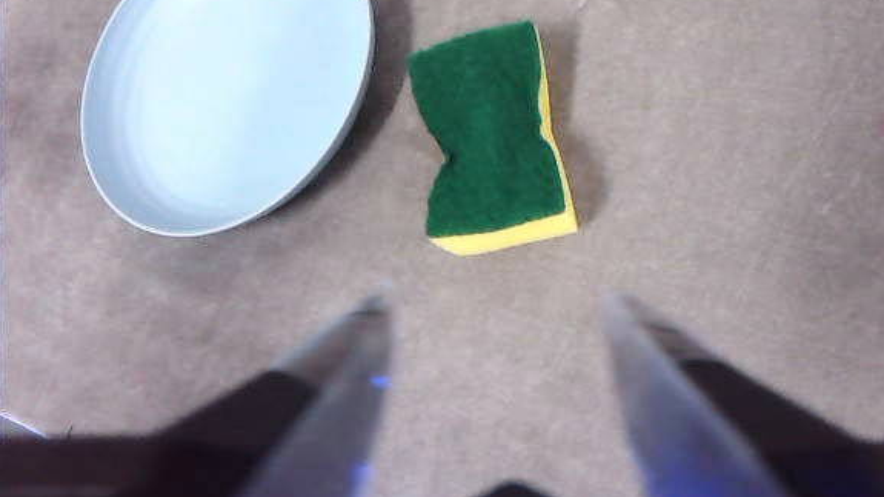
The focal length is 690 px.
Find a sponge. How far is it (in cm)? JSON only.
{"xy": [498, 196], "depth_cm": 31.0}
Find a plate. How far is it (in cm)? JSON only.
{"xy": [229, 70], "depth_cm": 42.5}
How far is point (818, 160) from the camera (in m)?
0.300
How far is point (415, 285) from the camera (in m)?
0.349
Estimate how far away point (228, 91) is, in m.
0.420
